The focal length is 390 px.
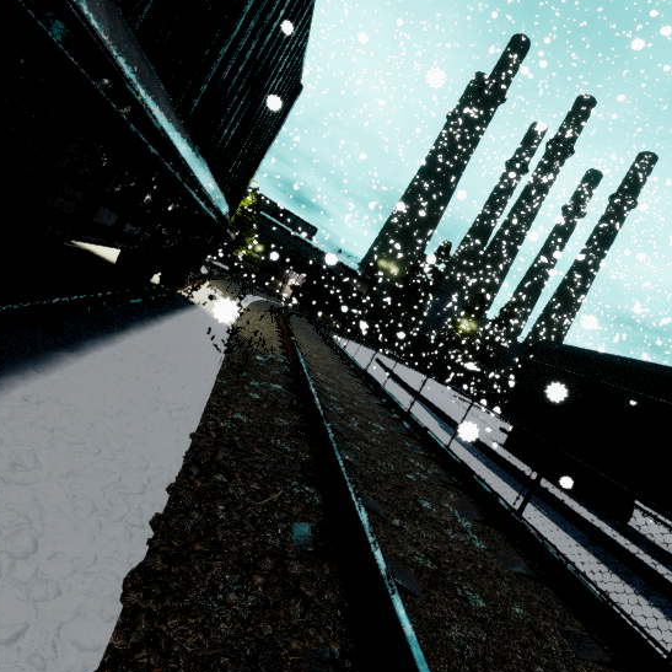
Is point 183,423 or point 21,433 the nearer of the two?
point 21,433

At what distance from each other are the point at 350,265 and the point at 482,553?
53414 millimetres

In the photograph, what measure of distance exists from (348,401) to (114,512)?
4653 mm

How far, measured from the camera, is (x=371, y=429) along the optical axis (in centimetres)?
511

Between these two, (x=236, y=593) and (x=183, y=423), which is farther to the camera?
(x=183, y=423)

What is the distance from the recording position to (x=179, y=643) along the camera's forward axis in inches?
48.9

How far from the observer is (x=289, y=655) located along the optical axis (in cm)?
132

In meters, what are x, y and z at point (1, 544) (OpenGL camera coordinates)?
(-0.98, -0.62, -1.23)

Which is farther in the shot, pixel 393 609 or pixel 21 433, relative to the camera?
pixel 21 433

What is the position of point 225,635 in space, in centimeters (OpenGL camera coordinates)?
(-36, -98, -131)

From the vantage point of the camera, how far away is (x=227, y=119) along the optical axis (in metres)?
3.87

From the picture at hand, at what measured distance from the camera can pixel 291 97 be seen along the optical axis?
6.51m

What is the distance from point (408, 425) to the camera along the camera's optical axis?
6.35m

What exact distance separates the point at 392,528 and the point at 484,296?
196 feet

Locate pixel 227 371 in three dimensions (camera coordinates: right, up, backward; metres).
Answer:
(-1.19, -0.40, -4.48)

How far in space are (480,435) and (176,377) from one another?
35.6ft

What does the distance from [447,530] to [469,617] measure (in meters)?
1.05

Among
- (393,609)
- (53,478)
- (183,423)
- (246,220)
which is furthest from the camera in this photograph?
(246,220)

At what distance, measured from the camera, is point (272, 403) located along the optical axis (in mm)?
3905

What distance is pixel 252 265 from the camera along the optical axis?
5104cm

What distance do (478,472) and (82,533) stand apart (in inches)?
264

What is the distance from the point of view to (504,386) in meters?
51.2

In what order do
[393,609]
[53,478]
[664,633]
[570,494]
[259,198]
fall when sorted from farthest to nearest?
[259,198] → [570,494] → [664,633] → [53,478] → [393,609]
